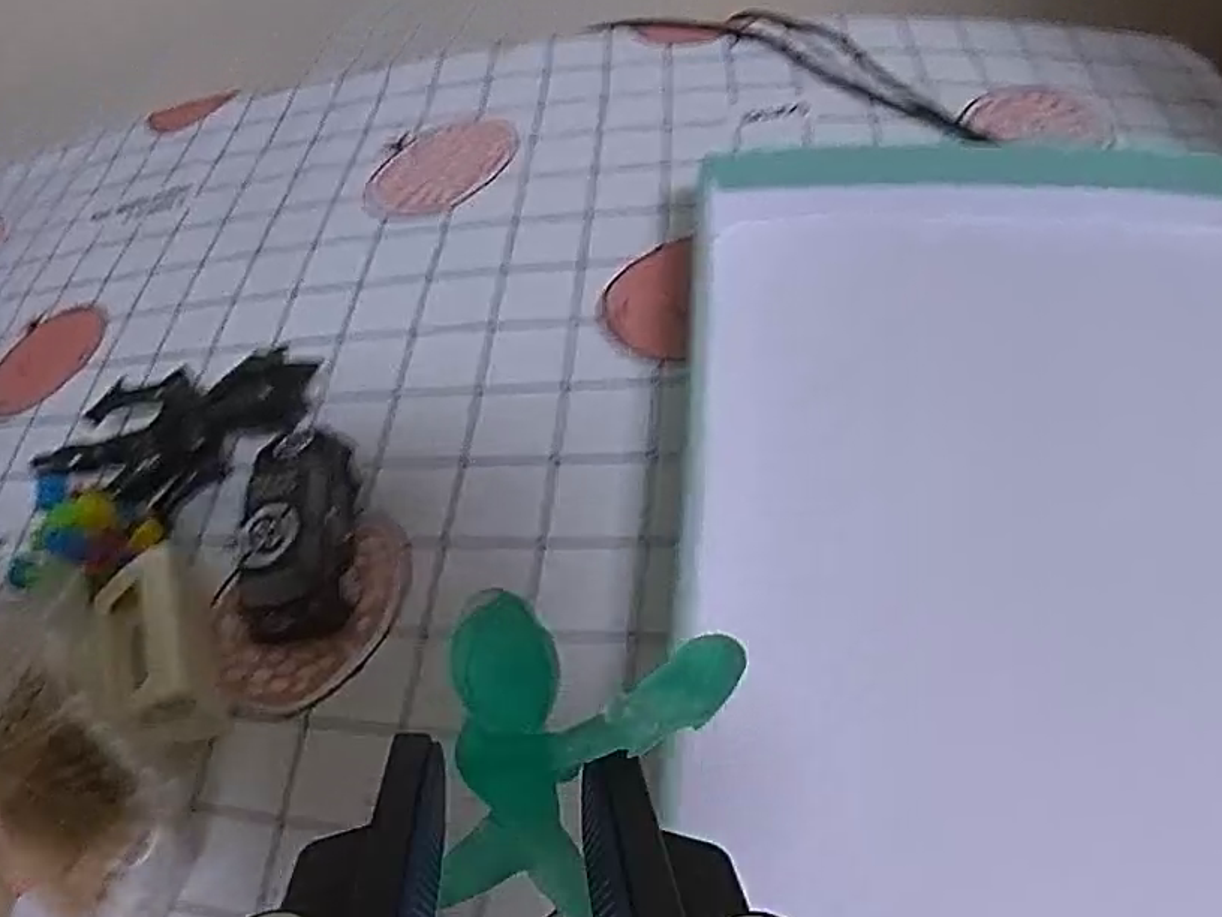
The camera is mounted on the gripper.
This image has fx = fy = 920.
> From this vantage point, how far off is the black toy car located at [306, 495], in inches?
approximately 10.1 inches
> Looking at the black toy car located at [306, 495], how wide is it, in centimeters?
approximately 3.2 centimeters
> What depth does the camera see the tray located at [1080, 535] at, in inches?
approximately 8.4 inches
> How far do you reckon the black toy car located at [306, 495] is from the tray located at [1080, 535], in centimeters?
approximately 21.5 centimeters
